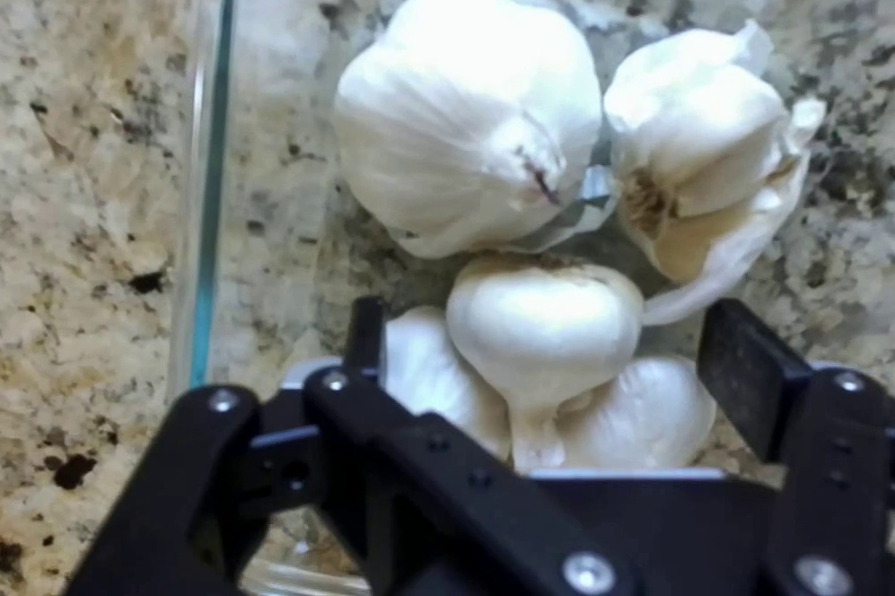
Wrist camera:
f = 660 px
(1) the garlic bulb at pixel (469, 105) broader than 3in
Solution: no
